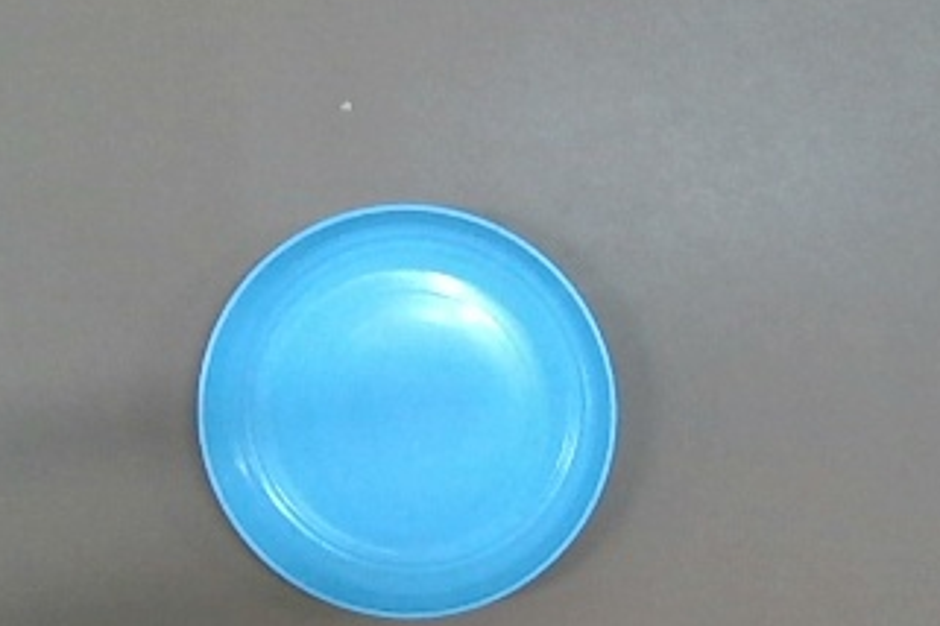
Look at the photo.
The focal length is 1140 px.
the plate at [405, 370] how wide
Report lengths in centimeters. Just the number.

19.7

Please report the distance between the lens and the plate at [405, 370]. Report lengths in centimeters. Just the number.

54.8

